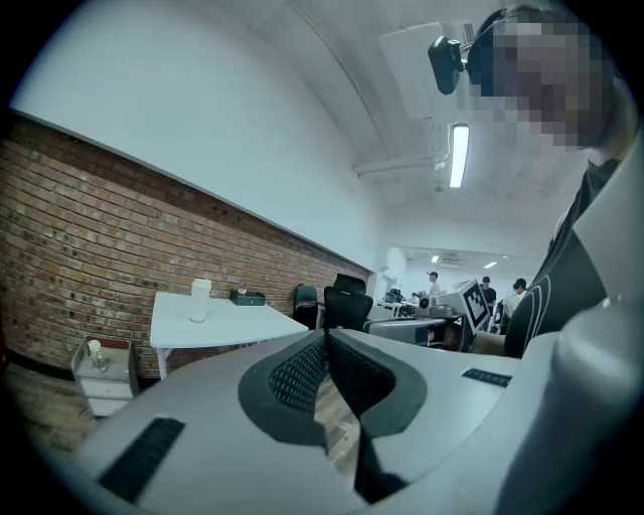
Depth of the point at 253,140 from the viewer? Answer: about 0.899 meters
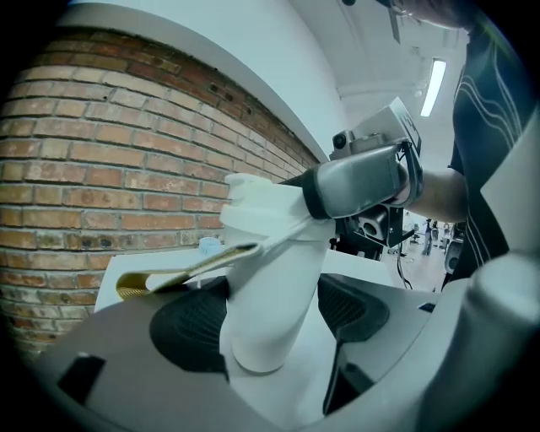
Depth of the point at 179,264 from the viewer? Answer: about 0.289 meters
